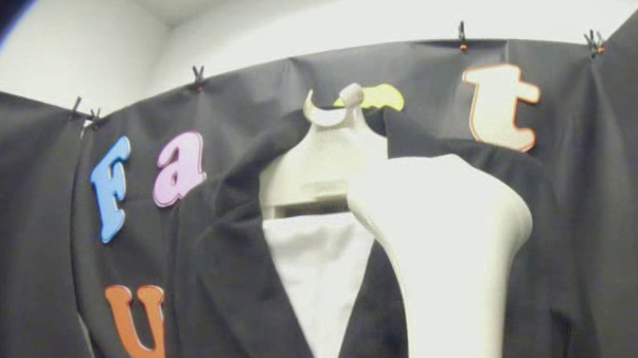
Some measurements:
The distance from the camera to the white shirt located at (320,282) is 27.1 centimeters.
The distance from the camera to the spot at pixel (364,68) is 89.3 centimeters.
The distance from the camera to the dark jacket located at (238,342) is 25.3 centimeters.
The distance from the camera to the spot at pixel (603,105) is 67.5 centimeters.
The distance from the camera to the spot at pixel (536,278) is 21.4 centimeters.
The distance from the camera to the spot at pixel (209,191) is 35.2 centimeters.
